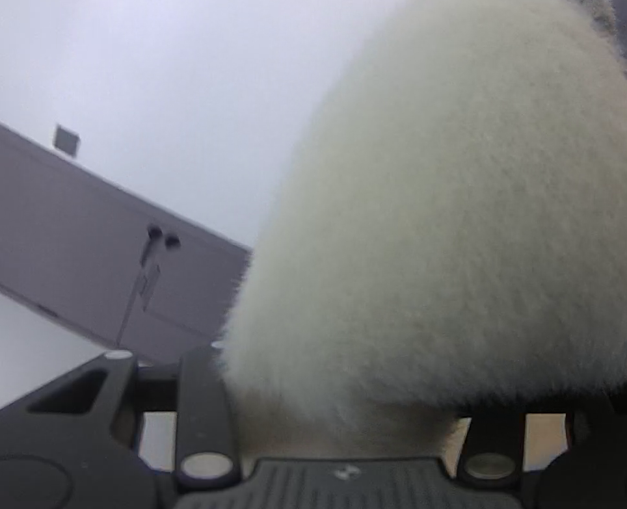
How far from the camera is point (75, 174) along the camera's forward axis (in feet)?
4.75

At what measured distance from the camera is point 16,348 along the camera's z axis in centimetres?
180.9

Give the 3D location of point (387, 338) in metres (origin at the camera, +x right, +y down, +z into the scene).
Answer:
(0.010, 0.012, 0.066)

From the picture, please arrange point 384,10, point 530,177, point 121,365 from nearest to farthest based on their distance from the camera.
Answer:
point 530,177 → point 121,365 → point 384,10

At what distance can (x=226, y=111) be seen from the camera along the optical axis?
4.201 feet

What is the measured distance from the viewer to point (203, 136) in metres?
1.33

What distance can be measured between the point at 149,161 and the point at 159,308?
0.68 m

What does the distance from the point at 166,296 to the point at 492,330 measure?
72.32 inches

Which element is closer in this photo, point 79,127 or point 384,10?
point 384,10

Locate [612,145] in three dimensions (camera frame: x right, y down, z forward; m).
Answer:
(0.040, -0.014, 0.054)

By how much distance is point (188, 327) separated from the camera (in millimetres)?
1906

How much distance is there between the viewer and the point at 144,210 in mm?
1529

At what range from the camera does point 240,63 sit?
1.18m

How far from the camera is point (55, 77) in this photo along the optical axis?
121.7 centimetres

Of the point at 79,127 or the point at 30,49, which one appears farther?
the point at 79,127

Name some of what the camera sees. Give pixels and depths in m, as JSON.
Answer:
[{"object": "grey double door", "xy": [82, 233], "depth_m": 1.614}]

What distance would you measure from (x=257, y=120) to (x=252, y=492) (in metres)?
1.31

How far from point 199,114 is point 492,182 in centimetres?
133.3
